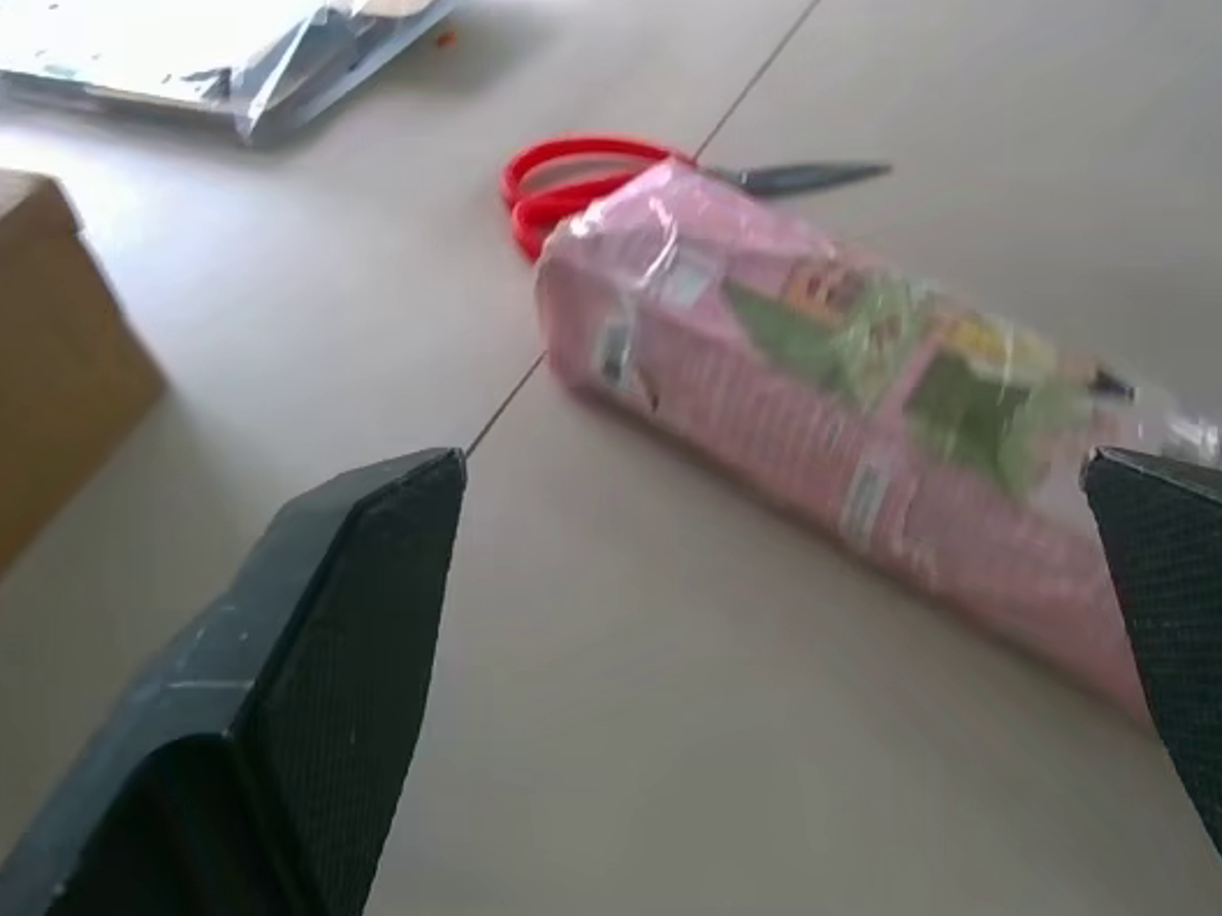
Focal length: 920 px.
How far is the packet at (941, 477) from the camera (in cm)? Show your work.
Physical size ≈ 7.4 cm
Endpoints: (897, 575), (1013, 322)
Size in pixels = √((1013 - 897)² + (575 - 322)²) = 278 px
Depth = focal length · physical size / size in pixels = 920 · 7.4 / 278 = 24.5 cm
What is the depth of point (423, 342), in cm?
32.1
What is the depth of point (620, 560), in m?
0.260
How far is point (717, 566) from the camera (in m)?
0.258
